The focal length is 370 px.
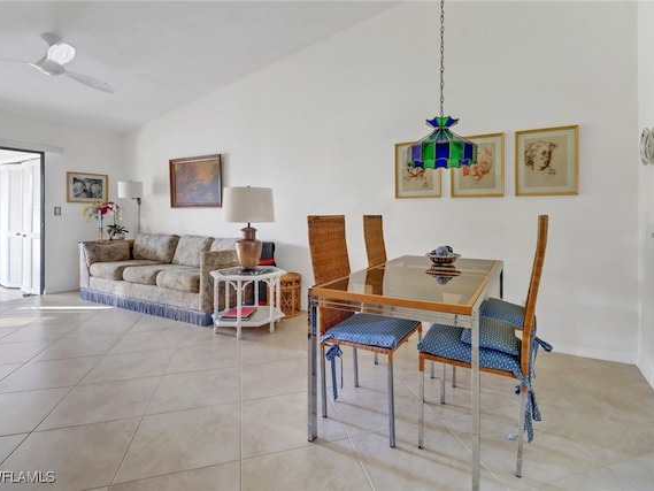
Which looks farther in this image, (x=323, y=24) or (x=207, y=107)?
(x=207, y=107)

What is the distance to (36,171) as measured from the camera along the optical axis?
17.3 feet

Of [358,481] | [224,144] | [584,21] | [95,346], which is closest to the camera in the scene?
[358,481]

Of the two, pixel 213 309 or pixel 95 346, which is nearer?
pixel 95 346

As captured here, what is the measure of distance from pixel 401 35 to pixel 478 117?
3.68 ft

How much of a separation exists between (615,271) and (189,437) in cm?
304

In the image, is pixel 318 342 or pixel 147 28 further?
pixel 147 28

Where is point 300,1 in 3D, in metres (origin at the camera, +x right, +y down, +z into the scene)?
(-0.23, -2.12, 3.20)

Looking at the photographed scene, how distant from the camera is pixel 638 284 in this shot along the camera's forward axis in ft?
8.43

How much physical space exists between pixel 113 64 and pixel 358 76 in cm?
250

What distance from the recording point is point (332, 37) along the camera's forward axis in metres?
3.85

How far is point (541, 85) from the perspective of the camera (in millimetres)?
2816

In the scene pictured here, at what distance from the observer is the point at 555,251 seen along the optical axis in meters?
2.85

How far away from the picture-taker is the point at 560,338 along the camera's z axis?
2.86 meters

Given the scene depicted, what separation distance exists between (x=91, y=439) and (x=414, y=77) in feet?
11.6

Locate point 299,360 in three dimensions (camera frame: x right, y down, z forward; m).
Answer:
(-0.20, 0.87, 2.79)

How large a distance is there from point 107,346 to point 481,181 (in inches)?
136

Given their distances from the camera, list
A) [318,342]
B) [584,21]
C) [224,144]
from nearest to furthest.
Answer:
[318,342], [584,21], [224,144]

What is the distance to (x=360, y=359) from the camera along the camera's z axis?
9.25ft

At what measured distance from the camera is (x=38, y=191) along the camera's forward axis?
5.25m

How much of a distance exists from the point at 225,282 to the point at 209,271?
0.19m

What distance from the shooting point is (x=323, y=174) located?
13.0 ft

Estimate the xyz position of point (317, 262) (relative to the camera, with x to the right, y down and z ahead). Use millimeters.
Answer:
(-47, 94, 1985)
